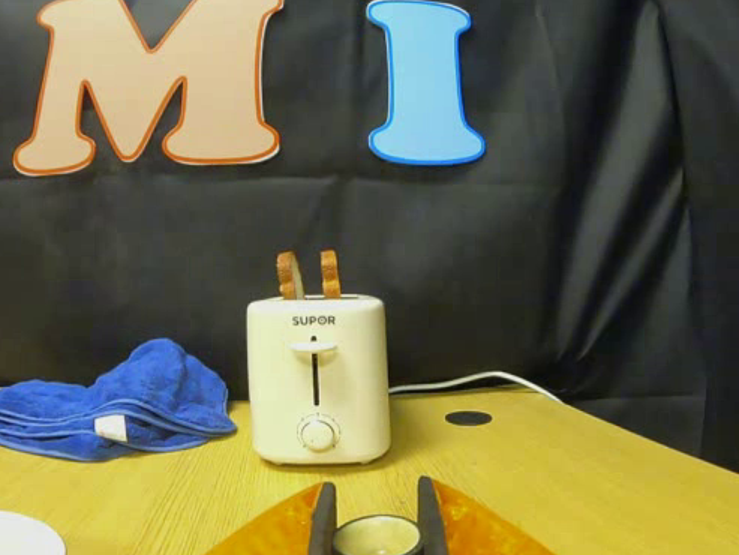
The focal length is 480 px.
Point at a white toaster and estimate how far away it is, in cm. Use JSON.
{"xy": [317, 338], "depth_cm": 43.3}
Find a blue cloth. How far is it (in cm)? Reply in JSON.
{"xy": [158, 398], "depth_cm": 50.2}
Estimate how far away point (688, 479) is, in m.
0.330
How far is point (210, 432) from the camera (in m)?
0.516
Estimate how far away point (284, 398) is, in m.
0.434
